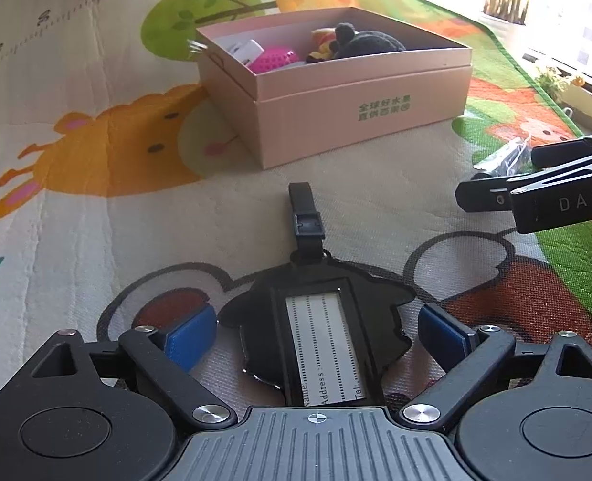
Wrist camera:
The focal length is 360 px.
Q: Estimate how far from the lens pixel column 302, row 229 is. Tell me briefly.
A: It's roughly 17.6 centimetres from the lens.
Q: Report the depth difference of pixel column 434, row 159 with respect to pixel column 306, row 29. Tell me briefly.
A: Around -11.8 centimetres, I think.
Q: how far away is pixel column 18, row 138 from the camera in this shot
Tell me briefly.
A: 32.7 centimetres or so.
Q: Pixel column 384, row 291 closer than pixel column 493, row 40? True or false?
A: true
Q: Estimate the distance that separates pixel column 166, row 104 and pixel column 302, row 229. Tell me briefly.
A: I'd say 25.6 centimetres.
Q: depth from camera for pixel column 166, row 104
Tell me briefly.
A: Looks like 34.0 centimetres.
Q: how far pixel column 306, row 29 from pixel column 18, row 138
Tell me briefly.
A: Roughly 37.7 centimetres in a straight line.
